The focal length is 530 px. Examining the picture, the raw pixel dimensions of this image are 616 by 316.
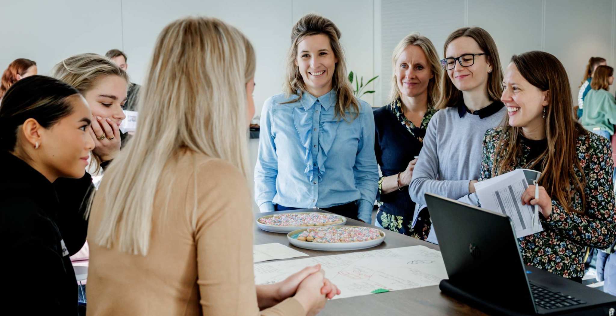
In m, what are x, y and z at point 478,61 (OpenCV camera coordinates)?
(0.69, -0.39, 2.14)

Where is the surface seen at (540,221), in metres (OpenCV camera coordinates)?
(0.76, 0.21, 1.73)

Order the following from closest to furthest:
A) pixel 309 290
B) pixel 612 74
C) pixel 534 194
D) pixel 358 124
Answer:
pixel 309 290
pixel 534 194
pixel 358 124
pixel 612 74

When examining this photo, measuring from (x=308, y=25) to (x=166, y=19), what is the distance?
11.9 feet

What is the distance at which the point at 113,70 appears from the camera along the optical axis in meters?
1.91

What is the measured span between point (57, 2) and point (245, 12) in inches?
76.1

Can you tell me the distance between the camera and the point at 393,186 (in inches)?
96.1

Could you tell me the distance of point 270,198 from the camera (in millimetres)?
2486

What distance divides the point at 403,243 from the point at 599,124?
613 centimetres

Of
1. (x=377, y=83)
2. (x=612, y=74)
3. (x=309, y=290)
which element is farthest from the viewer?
(x=612, y=74)

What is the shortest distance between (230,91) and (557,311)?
0.80 m

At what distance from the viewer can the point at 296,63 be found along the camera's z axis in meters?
2.54

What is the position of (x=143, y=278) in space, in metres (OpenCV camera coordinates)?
(-0.29, 0.21, 0.92)

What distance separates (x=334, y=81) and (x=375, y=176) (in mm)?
494

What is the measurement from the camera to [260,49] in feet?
20.1

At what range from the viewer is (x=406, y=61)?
2.54 metres

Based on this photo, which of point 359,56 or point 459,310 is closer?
point 459,310

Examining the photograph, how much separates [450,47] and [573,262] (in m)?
0.96

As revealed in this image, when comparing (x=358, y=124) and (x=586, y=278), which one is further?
(x=586, y=278)

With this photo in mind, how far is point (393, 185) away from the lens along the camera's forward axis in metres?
2.44

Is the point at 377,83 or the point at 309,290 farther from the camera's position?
the point at 377,83

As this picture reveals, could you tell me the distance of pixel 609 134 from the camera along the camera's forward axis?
22.2 ft

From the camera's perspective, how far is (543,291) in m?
1.21
